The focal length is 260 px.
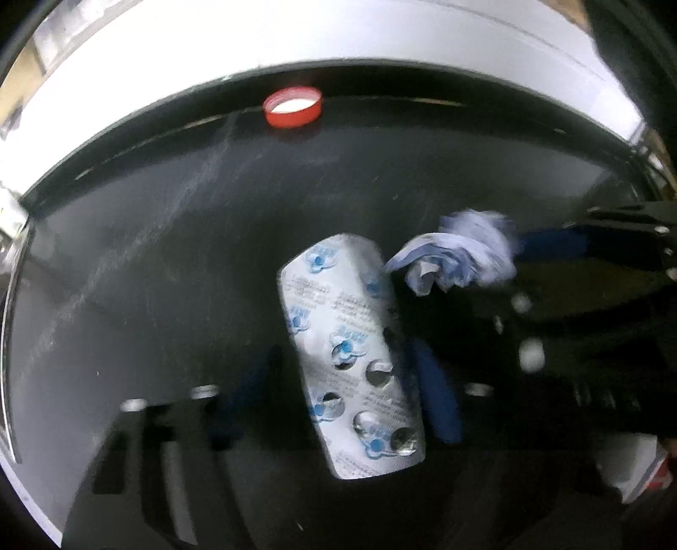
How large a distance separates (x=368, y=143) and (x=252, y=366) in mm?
179

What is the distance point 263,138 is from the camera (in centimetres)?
19.3

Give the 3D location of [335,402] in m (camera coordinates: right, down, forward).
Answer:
(-0.002, 0.055, 0.102)

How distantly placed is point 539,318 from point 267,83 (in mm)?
294

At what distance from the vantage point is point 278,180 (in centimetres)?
17.3

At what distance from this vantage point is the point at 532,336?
12.6 cm

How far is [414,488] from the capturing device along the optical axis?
96 millimetres

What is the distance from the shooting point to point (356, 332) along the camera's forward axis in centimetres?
10.9

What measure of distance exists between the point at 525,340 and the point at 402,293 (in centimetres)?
8.5

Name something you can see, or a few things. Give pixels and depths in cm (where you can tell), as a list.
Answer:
- white wall strip [296,37]
- black counter [169,254]: 15.1 cm
- wrapper [460,258]: 11.0 cm
- silver pill blister pack [353,351]: 10.7 cm
- red bottle cap [291,108]: 19.6 cm

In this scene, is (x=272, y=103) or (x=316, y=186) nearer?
(x=316, y=186)

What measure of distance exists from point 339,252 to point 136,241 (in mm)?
162

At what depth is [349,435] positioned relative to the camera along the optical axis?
93mm

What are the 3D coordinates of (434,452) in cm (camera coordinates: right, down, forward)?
(4.8, 9.1, 10.4)

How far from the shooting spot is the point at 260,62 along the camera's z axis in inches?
7.08

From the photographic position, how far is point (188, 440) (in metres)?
0.056

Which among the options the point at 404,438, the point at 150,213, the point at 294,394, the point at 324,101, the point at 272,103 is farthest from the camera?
the point at 324,101

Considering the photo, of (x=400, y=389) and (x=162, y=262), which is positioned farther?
(x=162, y=262)
